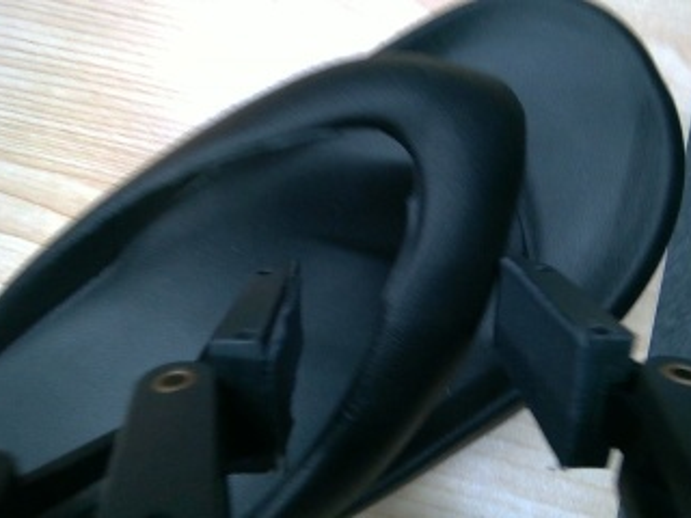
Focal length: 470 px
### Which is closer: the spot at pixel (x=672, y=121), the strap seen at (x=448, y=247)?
The strap seen at (x=448, y=247)

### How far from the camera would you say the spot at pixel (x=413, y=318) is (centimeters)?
8.8 centimeters

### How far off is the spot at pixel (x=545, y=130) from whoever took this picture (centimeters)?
14.3 centimeters

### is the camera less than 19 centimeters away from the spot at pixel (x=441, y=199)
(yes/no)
Yes

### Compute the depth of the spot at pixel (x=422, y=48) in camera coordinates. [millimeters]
160 millimeters

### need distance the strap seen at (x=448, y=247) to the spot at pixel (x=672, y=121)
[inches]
3.9 inches

